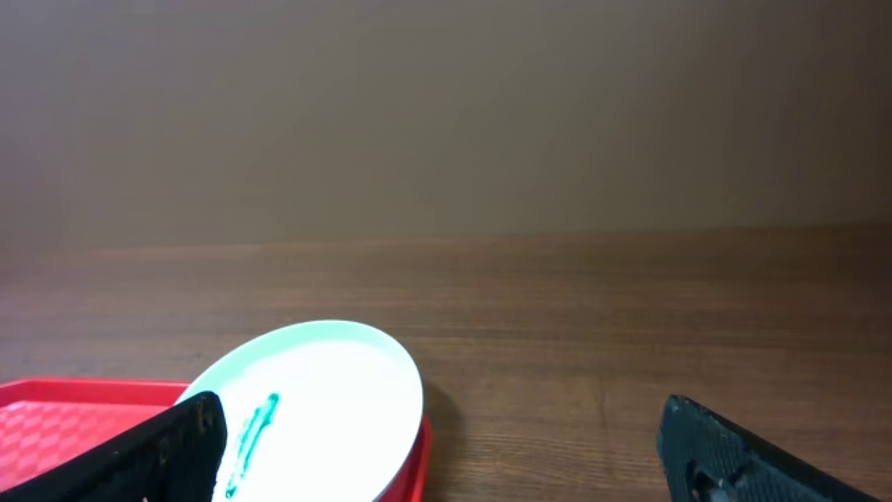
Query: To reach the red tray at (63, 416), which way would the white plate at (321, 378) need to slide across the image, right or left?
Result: left
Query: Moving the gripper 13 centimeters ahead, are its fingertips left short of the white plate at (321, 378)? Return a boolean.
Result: true
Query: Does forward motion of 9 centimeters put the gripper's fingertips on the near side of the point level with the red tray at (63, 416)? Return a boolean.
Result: true
